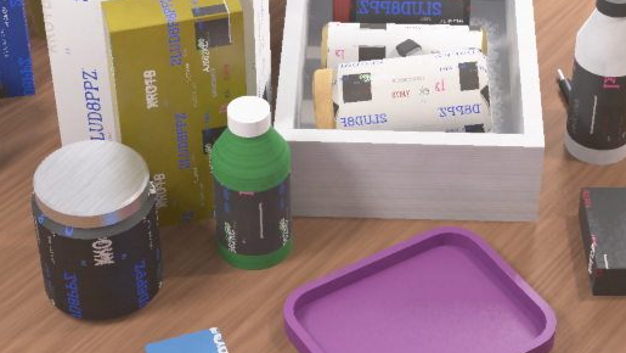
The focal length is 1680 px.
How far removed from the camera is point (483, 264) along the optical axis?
1240mm

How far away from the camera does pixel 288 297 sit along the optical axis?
119.9cm

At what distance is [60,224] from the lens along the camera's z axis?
1150 mm

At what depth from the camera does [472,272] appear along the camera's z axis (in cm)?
123.5

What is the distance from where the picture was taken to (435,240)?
49.21 inches

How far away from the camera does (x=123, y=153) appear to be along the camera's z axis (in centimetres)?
118.2

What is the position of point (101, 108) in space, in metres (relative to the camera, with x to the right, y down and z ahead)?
(-0.162, -0.052, 1.292)

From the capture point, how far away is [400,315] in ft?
3.944

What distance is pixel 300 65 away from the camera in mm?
1345
